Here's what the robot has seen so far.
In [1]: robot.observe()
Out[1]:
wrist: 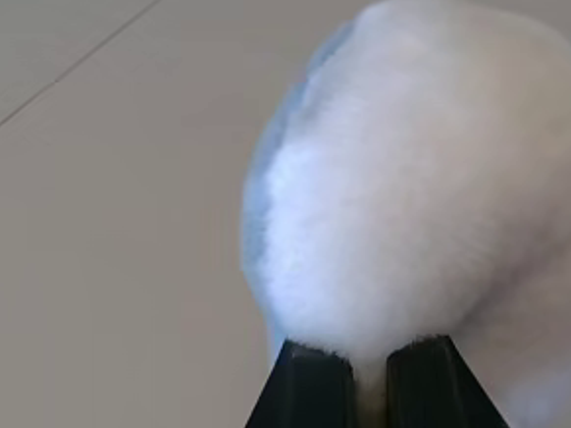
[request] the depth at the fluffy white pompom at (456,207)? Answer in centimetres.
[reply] 10.7
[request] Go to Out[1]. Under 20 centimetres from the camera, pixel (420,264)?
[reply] yes
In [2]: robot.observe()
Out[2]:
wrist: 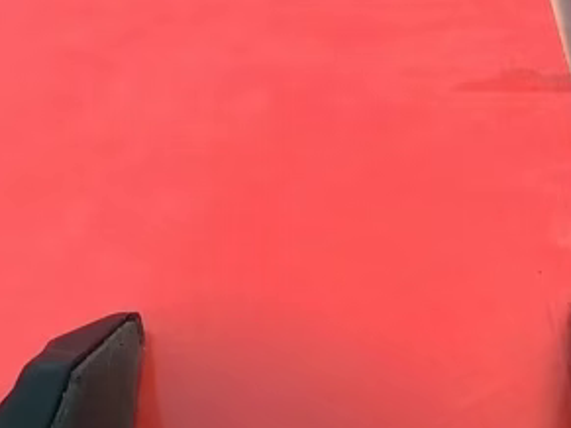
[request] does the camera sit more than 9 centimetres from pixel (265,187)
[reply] yes
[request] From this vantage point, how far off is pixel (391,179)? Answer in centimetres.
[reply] 14.4
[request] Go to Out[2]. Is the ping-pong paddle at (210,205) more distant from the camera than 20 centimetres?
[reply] no
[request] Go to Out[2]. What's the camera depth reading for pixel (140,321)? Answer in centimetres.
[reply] 12.6
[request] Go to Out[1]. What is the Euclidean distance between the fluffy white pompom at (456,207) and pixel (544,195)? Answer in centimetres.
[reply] 1.5
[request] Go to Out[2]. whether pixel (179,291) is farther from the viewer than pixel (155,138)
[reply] no
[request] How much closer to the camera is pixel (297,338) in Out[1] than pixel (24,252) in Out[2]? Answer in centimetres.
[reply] 3.2
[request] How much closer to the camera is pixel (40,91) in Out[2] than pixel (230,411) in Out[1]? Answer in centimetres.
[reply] 7.6
